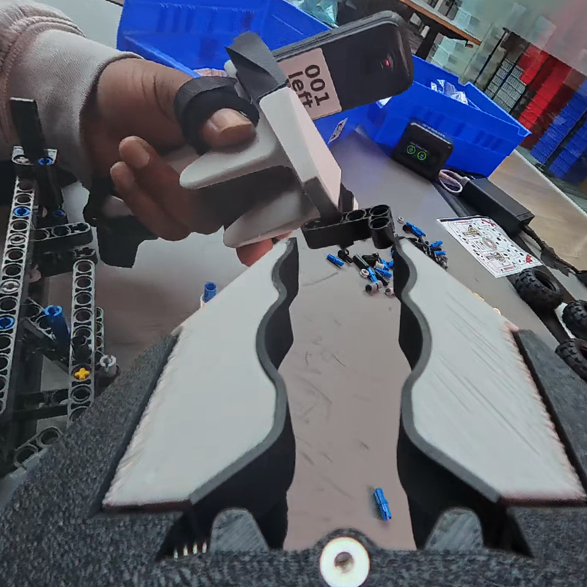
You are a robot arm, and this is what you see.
The photo places the point at 202,338 at a depth of 9.6 cm.
The distance from the camera to the point at 499,121 is 65.7 cm.
The distance from the camera to the point at 268,109 is 17.0 cm.
